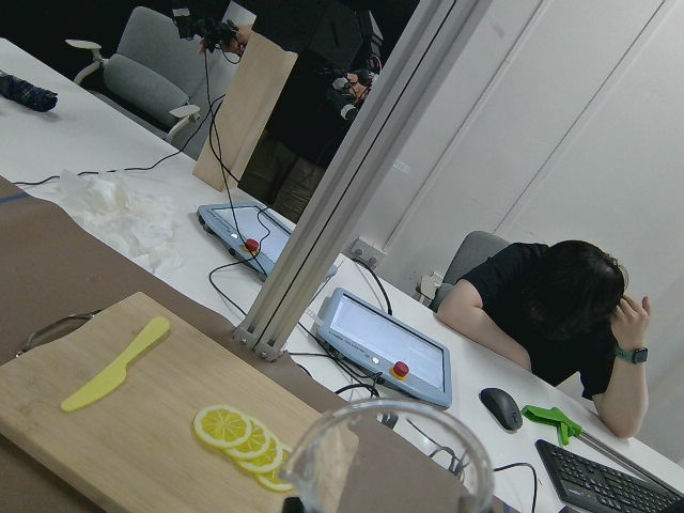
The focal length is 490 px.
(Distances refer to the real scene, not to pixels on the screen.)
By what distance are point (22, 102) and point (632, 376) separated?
5.236 feet

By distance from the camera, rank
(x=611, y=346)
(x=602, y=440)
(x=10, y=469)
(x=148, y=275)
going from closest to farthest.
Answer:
(x=10, y=469)
(x=148, y=275)
(x=602, y=440)
(x=611, y=346)

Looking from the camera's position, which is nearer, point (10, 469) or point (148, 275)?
point (10, 469)

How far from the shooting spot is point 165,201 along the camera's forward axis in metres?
1.015

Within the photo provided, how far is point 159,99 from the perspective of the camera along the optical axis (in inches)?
90.17

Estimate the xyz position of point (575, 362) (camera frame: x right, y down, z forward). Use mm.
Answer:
(631, 294, 1342)

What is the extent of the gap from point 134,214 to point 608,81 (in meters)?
2.090

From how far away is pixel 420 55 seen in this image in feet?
1.646

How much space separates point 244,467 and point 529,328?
3.362 ft

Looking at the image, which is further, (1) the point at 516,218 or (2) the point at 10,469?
(1) the point at 516,218

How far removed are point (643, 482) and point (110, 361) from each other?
116.3 cm

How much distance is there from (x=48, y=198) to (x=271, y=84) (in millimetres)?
566

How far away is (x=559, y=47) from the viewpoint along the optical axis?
2151 millimetres

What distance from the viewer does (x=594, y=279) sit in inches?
44.83

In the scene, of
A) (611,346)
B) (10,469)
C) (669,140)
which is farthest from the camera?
(669,140)

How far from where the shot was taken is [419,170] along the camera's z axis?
8.090ft

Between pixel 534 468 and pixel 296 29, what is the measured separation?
1070mm

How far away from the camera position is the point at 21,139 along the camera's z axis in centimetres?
103.0

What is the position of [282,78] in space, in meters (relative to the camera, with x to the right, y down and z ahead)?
(-0.150, -0.437, 1.227)

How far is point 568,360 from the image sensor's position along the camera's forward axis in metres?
1.337

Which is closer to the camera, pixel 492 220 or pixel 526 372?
pixel 526 372

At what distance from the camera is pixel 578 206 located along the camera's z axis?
234.5cm

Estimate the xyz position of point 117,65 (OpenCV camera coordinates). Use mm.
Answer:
(-1056, -882, 2302)
